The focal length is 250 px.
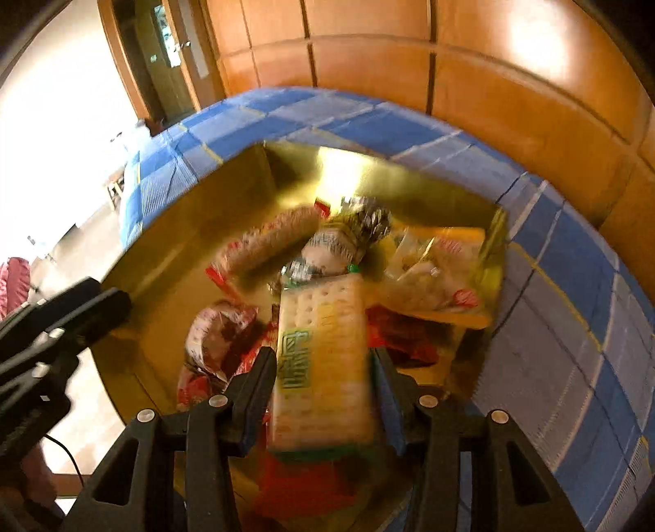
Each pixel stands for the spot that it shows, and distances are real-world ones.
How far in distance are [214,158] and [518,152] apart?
0.522m

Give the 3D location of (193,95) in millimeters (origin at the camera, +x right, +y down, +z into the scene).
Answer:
(-974, -1438, 1299)

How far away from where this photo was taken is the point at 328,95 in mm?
479

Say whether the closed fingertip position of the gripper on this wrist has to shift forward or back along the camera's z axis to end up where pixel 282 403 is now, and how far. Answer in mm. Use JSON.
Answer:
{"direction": "back", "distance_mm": 28}

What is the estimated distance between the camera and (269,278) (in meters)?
0.205

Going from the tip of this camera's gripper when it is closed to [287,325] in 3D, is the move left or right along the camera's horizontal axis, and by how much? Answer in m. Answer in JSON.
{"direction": "left", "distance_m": 0.019}

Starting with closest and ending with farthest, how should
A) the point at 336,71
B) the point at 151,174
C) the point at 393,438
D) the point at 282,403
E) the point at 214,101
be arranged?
the point at 393,438, the point at 282,403, the point at 151,174, the point at 336,71, the point at 214,101

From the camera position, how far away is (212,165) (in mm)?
342

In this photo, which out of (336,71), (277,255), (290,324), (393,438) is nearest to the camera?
(393,438)

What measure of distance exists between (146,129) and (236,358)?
87.31 inches

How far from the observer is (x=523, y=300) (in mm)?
167

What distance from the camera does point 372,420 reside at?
0.297 ft

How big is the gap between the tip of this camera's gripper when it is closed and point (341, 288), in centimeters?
3.7

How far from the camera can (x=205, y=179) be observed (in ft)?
0.747

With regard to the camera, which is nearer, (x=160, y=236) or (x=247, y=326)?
(x=247, y=326)

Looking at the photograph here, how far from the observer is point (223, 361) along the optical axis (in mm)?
147

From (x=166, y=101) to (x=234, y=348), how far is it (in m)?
4.295

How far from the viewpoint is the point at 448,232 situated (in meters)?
0.176

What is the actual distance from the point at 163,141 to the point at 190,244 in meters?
0.514

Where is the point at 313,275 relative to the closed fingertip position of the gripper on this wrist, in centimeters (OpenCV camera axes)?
(-0.7, -4.3, 3.4)

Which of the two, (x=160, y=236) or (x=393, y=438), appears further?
(x=160, y=236)

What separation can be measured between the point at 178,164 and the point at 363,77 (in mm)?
455

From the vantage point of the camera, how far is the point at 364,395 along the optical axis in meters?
0.096

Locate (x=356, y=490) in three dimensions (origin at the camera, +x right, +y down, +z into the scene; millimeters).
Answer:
(20, 121, 112)

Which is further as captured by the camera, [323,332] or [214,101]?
[214,101]

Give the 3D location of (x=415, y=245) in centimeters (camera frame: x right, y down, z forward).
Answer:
(6.5, -2.8, 16.5)

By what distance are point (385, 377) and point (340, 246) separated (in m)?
0.100
